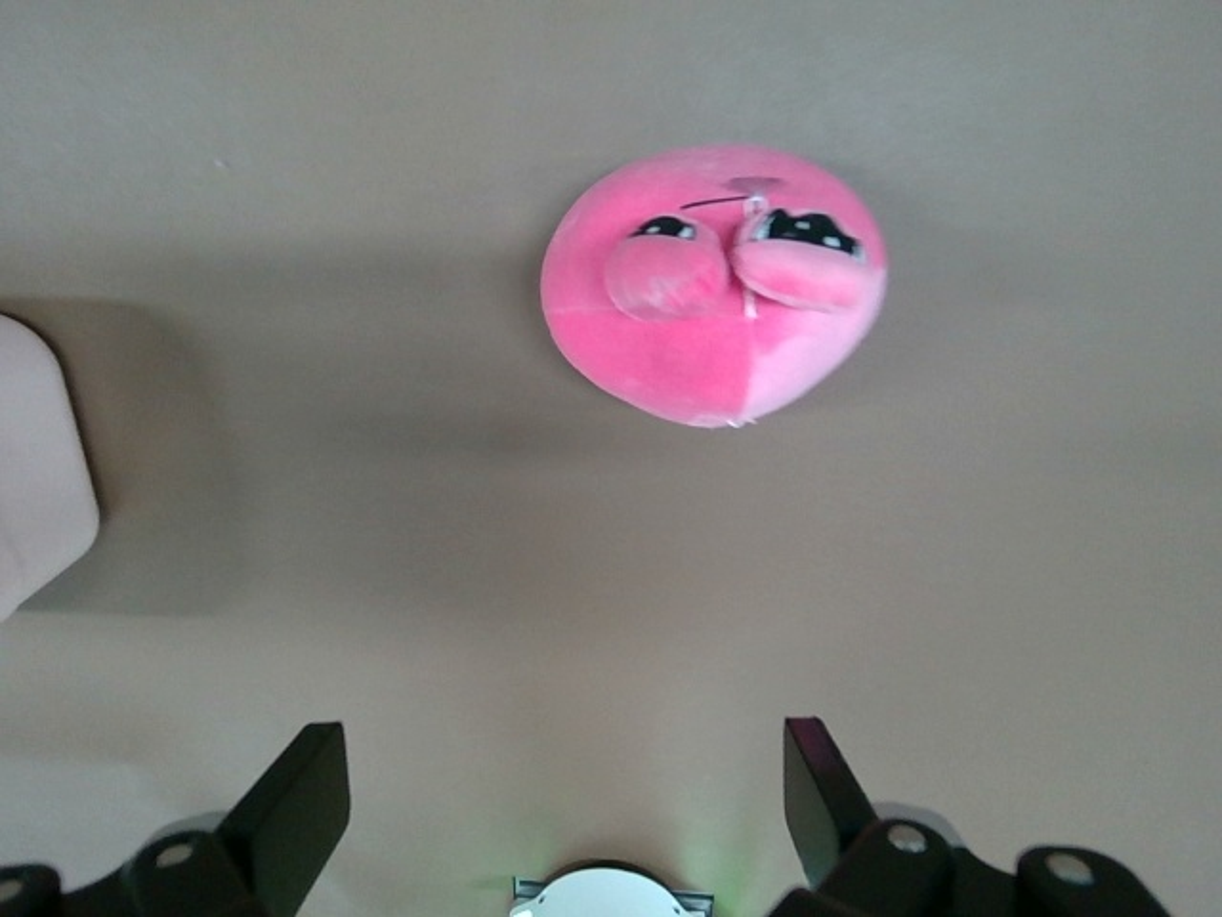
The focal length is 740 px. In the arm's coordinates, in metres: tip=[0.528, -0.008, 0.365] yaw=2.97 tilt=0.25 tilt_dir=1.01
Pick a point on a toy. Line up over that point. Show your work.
Toy: pixel (711, 285)
Going straight down, the gripper lands at: (636, 402)
Error right in the image ~ 0.036 m
Error up in the image ~ 0.075 m
Image right, in the arm's axes = (cos(yaw), sin(yaw)) = (cos(2.97), sin(2.97)) = (-0.985, 0.171)
Image up, in the arm's axes = (-sin(yaw), cos(yaw)) = (-0.171, -0.985)
Move = error right * image right + error up * image up = 0.036 * (-0.985, 0.171) + 0.075 * (-0.171, -0.985) = (-0.048, -0.068) m
Goal = tip + move = (0.528, -0.008) + (-0.048, -0.068) = (0.480, -0.076) m
Distance to move = sqrt((-0.048)**2 + (-0.068)**2) = 0.083 m
Lined up to begin with (within 0.02 m)? 0.083 >= 0.02, so no
